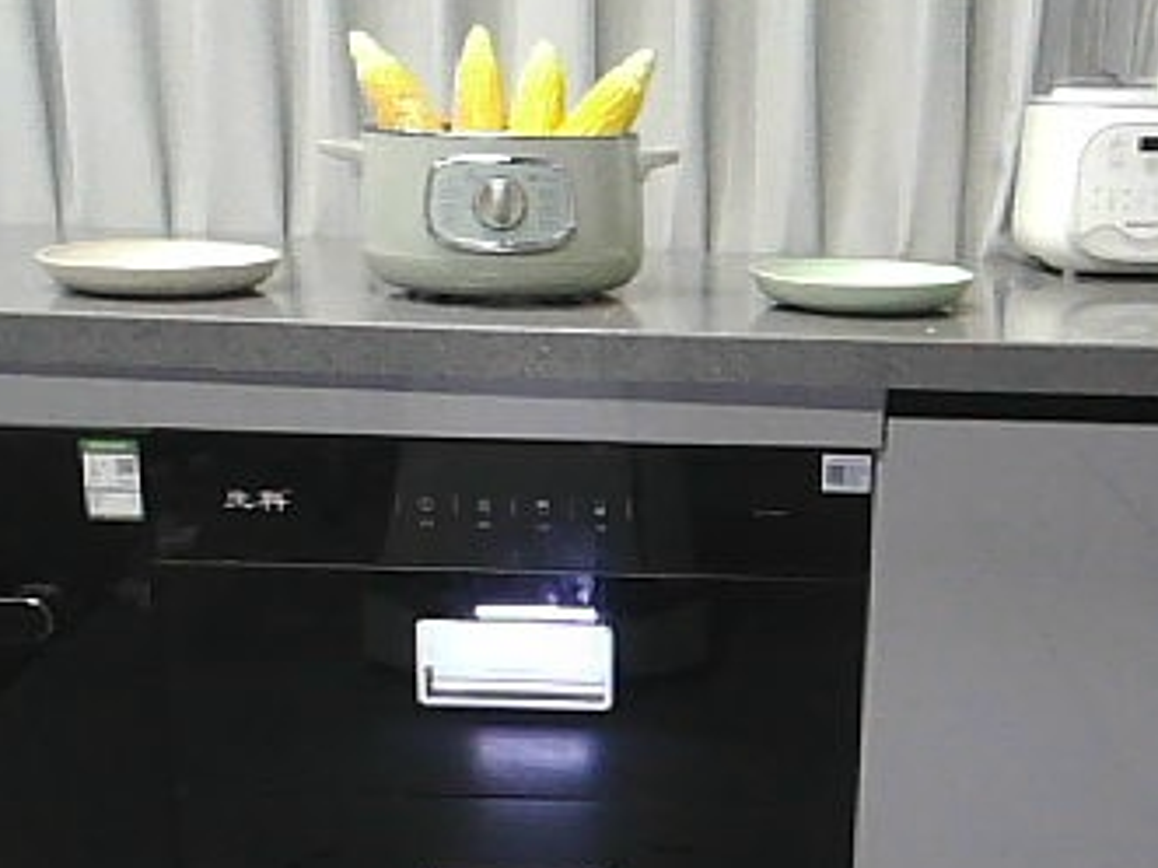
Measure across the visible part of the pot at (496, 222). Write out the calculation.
Real size ≈ 12.5 cm
Edges: (496, 296), (498, 135)
Size in pixels = sqrt((498 - 496)^2 + (296 - 135)^2) = 161 px
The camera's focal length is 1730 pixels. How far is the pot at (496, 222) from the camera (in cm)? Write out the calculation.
Depth = focal length * real size / size in pixels = 1730 * 12.5 / 161 = 134.3 cm
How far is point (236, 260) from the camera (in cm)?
147.4
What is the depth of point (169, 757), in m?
1.469
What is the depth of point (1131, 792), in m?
1.484
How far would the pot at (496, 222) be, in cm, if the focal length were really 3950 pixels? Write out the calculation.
Depth = focal length * real size / size in pixels = 3950 * 12.5 / 161 = 306.7 cm
